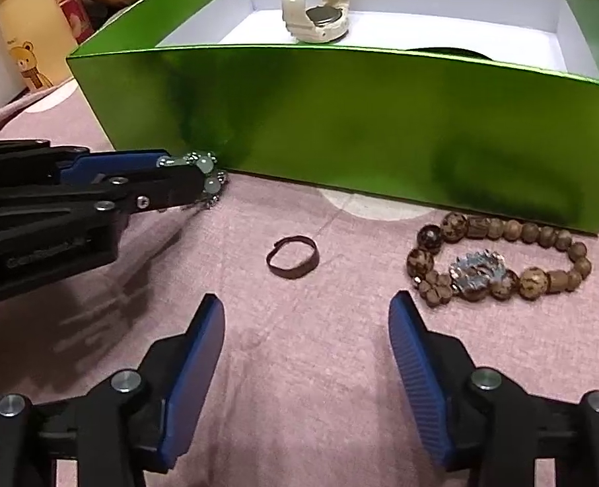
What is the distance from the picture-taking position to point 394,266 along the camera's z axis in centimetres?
15.9

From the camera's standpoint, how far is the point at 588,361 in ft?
0.387

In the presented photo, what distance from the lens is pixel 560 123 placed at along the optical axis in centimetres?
11.3

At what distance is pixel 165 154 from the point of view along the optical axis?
19.3 centimetres

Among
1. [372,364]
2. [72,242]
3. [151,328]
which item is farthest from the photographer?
[151,328]

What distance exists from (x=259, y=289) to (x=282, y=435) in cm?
6.0

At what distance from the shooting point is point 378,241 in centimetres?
16.8

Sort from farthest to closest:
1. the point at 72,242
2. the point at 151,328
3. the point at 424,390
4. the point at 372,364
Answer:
the point at 151,328
the point at 372,364
the point at 72,242
the point at 424,390

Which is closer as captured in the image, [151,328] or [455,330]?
[455,330]

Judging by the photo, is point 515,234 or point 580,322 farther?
point 515,234

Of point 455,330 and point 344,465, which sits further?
point 455,330

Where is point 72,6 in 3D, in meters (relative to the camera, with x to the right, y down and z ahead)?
(-0.265, -0.263, 0.354)

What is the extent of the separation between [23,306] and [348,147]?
182 millimetres

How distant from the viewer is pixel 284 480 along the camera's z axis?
0.387 ft

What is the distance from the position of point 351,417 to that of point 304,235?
0.080m

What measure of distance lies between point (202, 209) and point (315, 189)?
56mm

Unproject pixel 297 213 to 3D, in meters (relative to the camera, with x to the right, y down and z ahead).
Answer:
(-0.001, -0.014, 0.184)

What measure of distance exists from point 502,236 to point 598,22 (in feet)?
0.425

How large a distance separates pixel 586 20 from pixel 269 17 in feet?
0.853

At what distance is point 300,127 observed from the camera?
0.531 feet

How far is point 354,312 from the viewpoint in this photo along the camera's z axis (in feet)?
0.494

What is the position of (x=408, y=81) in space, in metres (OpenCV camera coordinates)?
(0.037, -0.054, 0.125)

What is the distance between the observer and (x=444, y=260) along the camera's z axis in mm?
156
